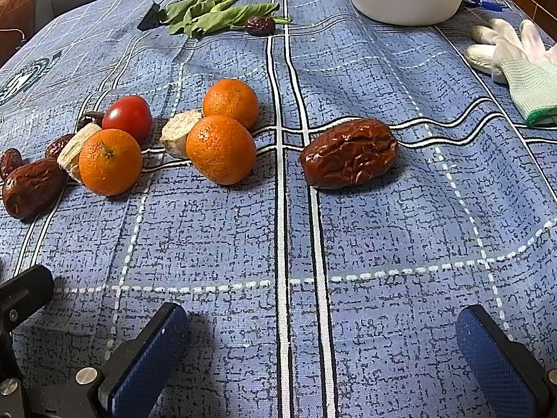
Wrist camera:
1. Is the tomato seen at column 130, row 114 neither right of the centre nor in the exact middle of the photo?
yes
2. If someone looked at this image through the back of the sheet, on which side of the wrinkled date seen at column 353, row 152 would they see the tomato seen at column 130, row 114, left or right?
right
